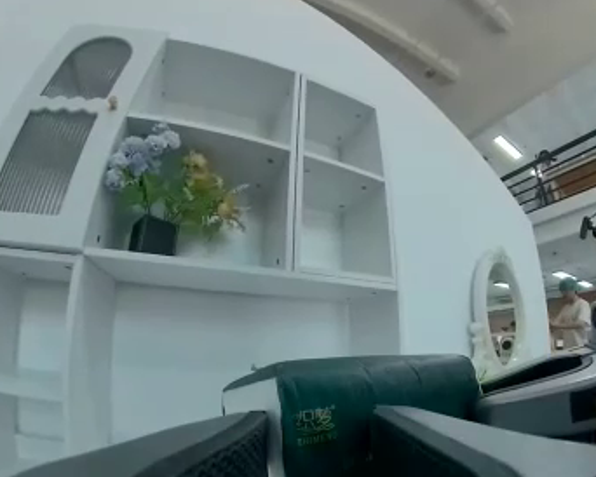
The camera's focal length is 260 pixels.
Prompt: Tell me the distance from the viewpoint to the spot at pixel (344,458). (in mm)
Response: I'd say 80 millimetres.

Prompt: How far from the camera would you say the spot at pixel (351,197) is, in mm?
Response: Roughly 849 millimetres from the viewpoint.

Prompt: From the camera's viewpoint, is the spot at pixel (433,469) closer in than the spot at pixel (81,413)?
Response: yes

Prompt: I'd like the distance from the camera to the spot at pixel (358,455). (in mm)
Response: The depth is 81 millimetres.

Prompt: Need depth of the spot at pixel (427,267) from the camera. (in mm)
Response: It's about 1060 millimetres away.

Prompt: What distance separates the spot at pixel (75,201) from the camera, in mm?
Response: Close to 425 millimetres.

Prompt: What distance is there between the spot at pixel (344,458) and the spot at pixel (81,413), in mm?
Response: It comes to 555 millimetres.

